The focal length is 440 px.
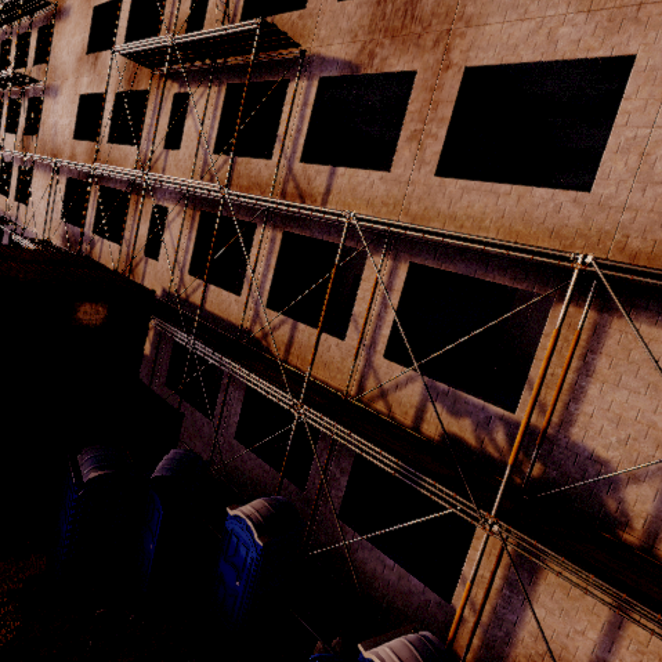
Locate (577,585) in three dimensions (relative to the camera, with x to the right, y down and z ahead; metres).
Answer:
(3.18, 3.29, 6.06)

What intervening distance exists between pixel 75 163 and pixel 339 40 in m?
13.3

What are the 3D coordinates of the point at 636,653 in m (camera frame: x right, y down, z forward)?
(4.60, 4.85, 7.15)

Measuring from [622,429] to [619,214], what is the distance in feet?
11.1

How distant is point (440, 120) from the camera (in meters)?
9.08

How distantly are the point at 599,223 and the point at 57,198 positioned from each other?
24.1m

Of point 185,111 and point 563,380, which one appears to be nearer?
point 563,380

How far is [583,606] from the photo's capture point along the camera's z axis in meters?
7.57

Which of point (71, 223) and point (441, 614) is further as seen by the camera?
point (71, 223)

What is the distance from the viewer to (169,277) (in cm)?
1529

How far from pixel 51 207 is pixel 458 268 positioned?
2173 cm

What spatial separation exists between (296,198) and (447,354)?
6.46 meters

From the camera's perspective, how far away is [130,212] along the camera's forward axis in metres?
17.1

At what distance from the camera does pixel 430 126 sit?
9.21 meters

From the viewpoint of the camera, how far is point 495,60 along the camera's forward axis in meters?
8.39

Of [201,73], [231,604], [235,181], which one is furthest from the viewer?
[201,73]

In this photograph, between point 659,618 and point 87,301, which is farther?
point 87,301

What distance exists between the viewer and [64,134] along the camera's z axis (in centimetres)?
2157

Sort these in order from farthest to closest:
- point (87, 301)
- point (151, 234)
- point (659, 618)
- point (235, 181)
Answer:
point (151, 234) → point (235, 181) → point (87, 301) → point (659, 618)

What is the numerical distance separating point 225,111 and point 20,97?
21.7 meters

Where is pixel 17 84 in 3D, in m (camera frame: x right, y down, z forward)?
(-18.83, -14.76, 25.01)

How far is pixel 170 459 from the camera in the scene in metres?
9.42

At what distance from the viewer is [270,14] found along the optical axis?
14227mm
